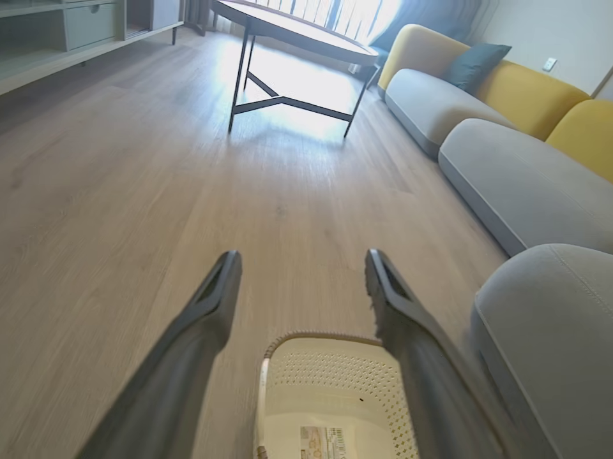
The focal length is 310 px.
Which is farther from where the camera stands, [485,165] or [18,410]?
[485,165]

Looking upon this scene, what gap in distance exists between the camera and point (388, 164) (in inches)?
64.43

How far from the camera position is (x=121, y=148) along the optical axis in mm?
1070

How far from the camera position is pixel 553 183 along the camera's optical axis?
1.073 metres

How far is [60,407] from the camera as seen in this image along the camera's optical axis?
19.42 inches

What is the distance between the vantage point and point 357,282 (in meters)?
0.896

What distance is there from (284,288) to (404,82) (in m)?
2.210

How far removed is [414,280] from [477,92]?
6.937 feet

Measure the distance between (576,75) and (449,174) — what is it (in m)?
1.352

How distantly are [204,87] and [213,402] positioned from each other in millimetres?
1674

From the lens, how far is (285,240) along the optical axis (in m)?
0.950

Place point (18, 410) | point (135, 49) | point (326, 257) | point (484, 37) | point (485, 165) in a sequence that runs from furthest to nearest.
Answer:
point (484, 37)
point (135, 49)
point (485, 165)
point (326, 257)
point (18, 410)

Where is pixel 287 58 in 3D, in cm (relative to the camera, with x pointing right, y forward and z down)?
(-18.5, 287.0, -160.0)

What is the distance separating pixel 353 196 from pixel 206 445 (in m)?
0.973

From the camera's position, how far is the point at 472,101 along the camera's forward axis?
6.440ft

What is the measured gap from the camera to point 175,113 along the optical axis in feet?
4.565

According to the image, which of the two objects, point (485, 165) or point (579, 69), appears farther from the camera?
point (579, 69)

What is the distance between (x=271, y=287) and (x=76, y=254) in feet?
1.488

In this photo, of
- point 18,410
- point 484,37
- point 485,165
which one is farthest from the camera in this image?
point 484,37

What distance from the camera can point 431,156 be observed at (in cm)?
191.7

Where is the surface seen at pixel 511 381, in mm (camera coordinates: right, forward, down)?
(430, 644, 320)

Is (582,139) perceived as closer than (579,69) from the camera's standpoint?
Yes

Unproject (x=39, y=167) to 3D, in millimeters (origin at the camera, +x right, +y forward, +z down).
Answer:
(-768, 890, -177)
